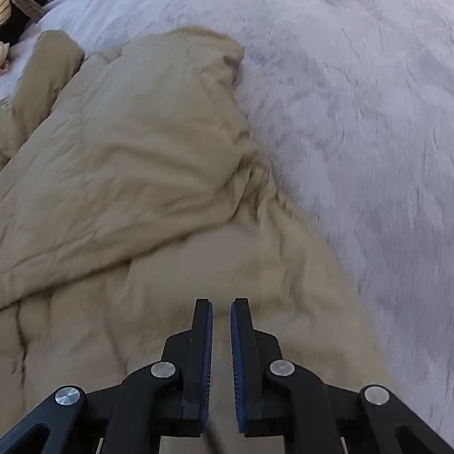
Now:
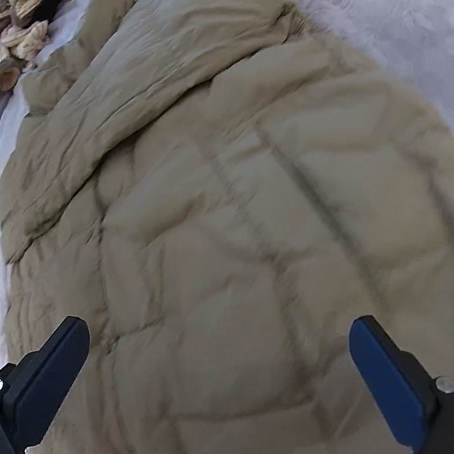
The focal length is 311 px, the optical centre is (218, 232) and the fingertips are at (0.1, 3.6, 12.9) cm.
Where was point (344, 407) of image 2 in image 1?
out of view
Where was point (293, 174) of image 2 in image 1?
[205, 436]
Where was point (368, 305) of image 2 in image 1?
out of view
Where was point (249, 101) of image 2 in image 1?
[170, 316]
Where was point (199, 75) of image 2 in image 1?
[114, 255]
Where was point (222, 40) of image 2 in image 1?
[147, 210]
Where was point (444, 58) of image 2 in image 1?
[441, 279]
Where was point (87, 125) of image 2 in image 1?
[4, 253]
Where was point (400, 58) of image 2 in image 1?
[384, 265]
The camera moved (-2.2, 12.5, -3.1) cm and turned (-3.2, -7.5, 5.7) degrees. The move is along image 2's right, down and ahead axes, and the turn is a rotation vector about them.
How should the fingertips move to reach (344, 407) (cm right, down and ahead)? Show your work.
In image 1: out of view, so can't triangulate
Depth ≈ 12.4 cm
Right of the camera ≈ 6.1 cm
Down from the camera ≈ 8.5 cm
From the fingertips = (right, down, depth) - fingertips = (6.1, 8.5, 12.4) - (0.1, 3.6, 12.9) = (6.0, 4.9, -0.5) cm
Would the fingertips close on that exact spot? no
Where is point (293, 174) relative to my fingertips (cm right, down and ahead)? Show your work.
In image 1: (205, 436)
Lens distortion: too large to triangulate
Depth ≈ 16.9 cm
Right of the camera = (x - centre x) × depth / focal length = (293 - 218) × 16.9 / 311 = 4.1 cm
Down from the camera = (y - centre y) × depth / focal length = (174 - 232) × 16.9 / 311 = -3.2 cm
From the fingertips = (right, down, depth) - fingertips = (4.1, -3.2, 16.9) - (0.1, 3.6, 12.9) = (4.0, -6.8, 4.0) cm
Would the fingertips close on that exact spot? no
